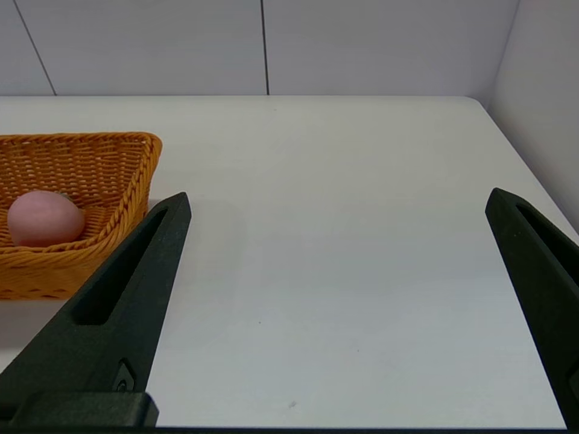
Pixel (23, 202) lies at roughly 36.9 cm from the camera.
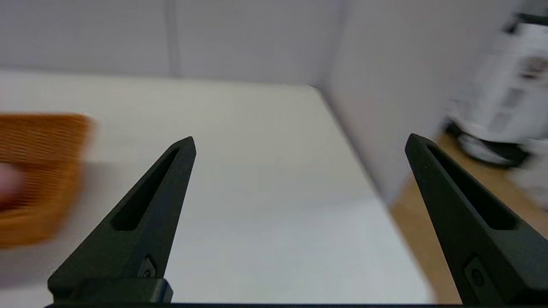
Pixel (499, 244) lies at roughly 7.1 cm from the camera.
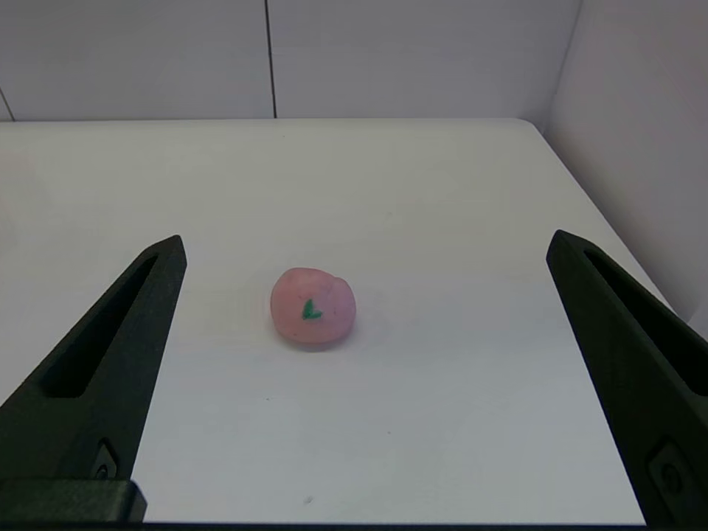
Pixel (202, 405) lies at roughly 30.5 cm from the camera.
